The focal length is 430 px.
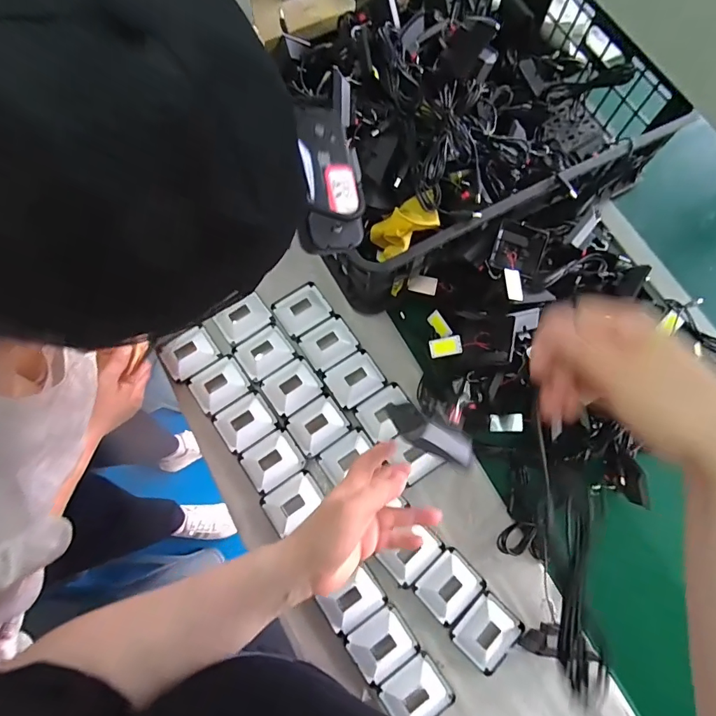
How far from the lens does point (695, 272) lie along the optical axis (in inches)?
31.23

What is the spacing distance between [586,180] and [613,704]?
727 millimetres

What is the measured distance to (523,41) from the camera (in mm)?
787

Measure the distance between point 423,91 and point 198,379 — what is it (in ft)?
1.607

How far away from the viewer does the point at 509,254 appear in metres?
0.627

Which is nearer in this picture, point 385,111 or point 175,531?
point 385,111

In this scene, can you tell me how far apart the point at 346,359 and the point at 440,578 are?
0.328 metres

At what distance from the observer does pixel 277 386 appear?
24.47 inches

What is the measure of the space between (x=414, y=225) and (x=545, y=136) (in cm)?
38.7

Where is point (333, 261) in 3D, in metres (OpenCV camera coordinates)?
(-0.039, -0.150, 0.687)

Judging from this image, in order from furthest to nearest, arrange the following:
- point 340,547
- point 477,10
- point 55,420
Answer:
point 477,10, point 55,420, point 340,547

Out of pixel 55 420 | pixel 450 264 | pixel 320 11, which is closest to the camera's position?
pixel 55 420

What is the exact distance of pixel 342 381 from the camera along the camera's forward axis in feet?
2.062

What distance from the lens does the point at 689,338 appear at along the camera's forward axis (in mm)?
678

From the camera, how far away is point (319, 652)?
0.504m

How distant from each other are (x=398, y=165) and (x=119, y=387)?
45.3cm

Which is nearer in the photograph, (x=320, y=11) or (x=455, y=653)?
(x=455, y=653)

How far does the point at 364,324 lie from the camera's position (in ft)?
2.201

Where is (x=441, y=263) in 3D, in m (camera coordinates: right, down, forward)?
(0.126, -0.140, 0.654)

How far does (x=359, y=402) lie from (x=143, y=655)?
15.68 inches

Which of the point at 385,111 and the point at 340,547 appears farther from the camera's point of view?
the point at 385,111

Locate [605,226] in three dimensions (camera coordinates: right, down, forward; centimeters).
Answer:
(42.7, -22.4, 75.4)

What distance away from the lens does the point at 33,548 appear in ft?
0.837
